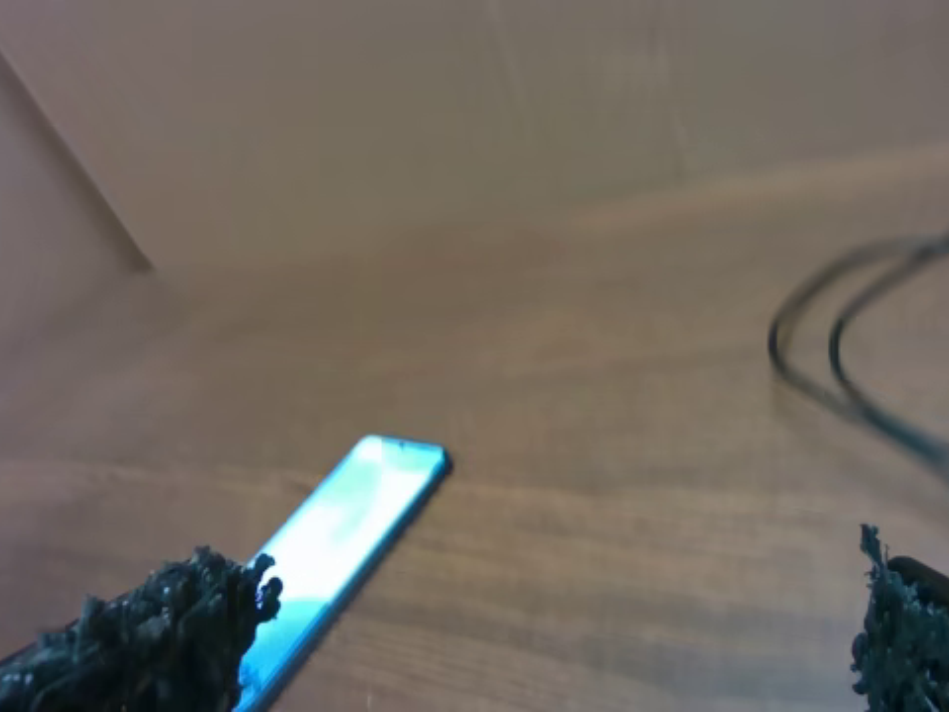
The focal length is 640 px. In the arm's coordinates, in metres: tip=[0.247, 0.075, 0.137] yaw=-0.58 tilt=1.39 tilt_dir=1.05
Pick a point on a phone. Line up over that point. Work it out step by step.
Phone: pixel (327, 546)
Where the gripper would land: below the picture
Error right in the picture ≈ -0.178 m
Error up in the picture ≈ 0.156 m
Picture right, in the arm's axes = (cos(yaw), sin(yaw)) = (cos(-0.58), sin(-0.58)) = (0.836, -0.548)
Picture up, in the arm's axes = (-sin(yaw), cos(yaw)) = (0.548, 0.836)
Move = error right × picture right + error up × picture up = -0.178 × (0.836, -0.548) + 0.156 × (0.548, 0.836) = (-0.063, 0.228) m
Target = tip + move = (0.247, 0.075) + (-0.063, 0.228) = (0.184, 0.303) m
Distance to move = √((-0.063)² + 0.228²) = 0.237 m
Already lined up (within 0.02 m)? 0.237 ≥ 0.02, so no
